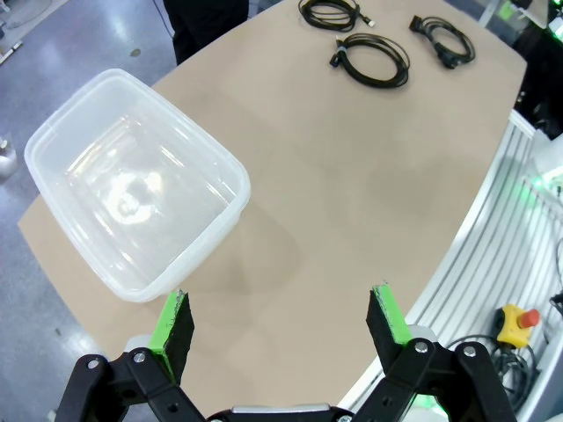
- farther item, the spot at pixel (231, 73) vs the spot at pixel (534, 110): The spot at pixel (534, 110).
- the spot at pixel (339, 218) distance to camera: 475mm.
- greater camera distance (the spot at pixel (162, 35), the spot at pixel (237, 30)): The spot at pixel (162, 35).
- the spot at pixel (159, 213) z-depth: 461mm.
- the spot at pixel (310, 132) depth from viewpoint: 525mm.
